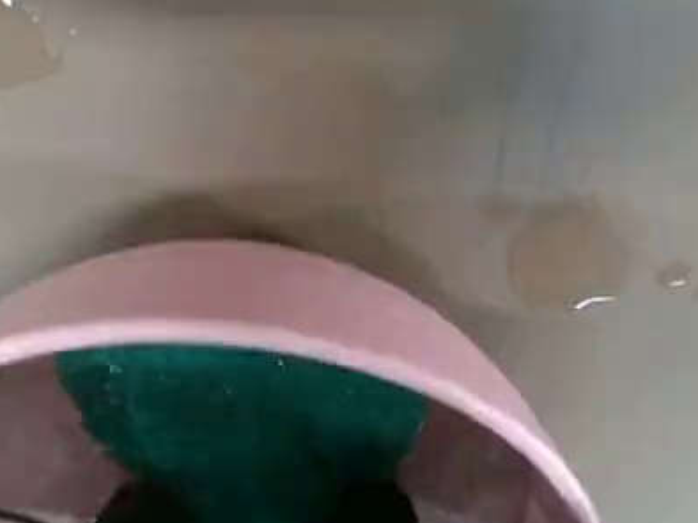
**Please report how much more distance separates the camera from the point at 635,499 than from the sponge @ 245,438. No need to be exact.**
Around 6 cm.

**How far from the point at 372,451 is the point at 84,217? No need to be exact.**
Around 7 cm.

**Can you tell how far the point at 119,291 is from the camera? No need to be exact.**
Around 9 cm.

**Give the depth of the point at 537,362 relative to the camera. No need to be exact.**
Around 16 cm.

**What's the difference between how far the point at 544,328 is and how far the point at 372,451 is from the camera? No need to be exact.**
Around 3 cm.

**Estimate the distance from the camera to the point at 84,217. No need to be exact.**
Around 14 cm.

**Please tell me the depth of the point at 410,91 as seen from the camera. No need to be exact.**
Around 13 cm.

